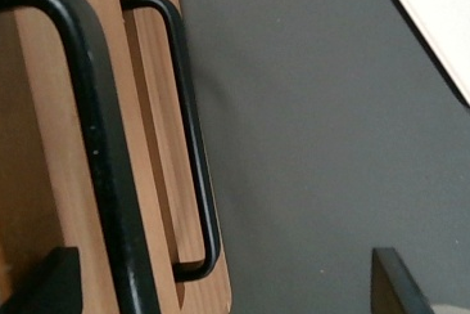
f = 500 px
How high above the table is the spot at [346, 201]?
0.0 centimetres
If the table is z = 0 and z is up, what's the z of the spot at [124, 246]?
27.7 centimetres
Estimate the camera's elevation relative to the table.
39.6 centimetres
